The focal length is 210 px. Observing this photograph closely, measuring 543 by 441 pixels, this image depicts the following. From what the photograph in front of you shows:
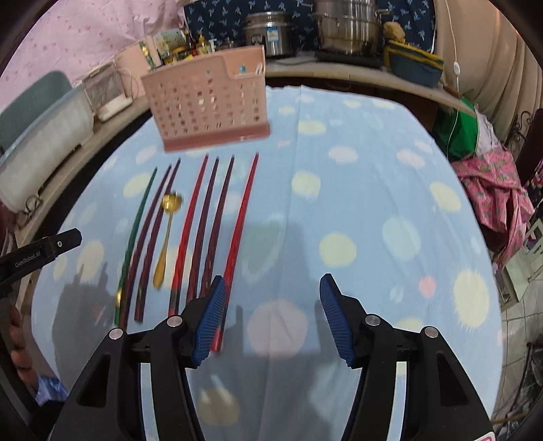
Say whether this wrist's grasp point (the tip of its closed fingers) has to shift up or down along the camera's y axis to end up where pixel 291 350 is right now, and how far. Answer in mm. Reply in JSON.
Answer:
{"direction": "down", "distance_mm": 55}

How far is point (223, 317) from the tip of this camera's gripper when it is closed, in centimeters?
6.2

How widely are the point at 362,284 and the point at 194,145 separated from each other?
0.31 m

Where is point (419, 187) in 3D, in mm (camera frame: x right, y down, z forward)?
(189, -53, 221)

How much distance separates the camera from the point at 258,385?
12.3cm

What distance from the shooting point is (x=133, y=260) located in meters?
0.20

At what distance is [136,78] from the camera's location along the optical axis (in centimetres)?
52.6

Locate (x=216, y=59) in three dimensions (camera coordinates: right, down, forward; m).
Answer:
(-0.074, -0.221, 0.203)

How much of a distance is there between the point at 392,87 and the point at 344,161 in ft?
1.68

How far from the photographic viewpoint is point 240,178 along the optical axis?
0.25m

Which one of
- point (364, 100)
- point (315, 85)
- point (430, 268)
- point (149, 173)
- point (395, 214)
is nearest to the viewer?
point (430, 268)

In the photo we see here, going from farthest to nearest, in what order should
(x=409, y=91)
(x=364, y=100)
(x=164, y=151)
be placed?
(x=409, y=91)
(x=364, y=100)
(x=164, y=151)

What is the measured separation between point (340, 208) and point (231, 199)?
120mm

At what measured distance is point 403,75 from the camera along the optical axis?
504 mm

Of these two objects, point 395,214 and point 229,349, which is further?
point 395,214

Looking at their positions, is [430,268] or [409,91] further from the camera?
[409,91]

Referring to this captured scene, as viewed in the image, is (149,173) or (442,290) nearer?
(442,290)

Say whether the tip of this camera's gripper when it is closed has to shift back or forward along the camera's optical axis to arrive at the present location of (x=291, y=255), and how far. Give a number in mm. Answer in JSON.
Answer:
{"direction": "forward", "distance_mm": 56}

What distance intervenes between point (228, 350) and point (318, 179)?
20.0 centimetres

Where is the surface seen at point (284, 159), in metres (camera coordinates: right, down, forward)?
(0.016, -0.091, 0.267)

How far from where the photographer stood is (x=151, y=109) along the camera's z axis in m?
0.25

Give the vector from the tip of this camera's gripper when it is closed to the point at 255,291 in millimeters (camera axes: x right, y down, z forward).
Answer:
(-15, 16, 39)

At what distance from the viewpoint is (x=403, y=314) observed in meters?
0.14

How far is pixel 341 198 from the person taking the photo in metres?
0.22

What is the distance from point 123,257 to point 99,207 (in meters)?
0.14

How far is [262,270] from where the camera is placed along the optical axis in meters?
0.18

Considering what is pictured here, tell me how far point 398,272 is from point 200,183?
0.24 meters
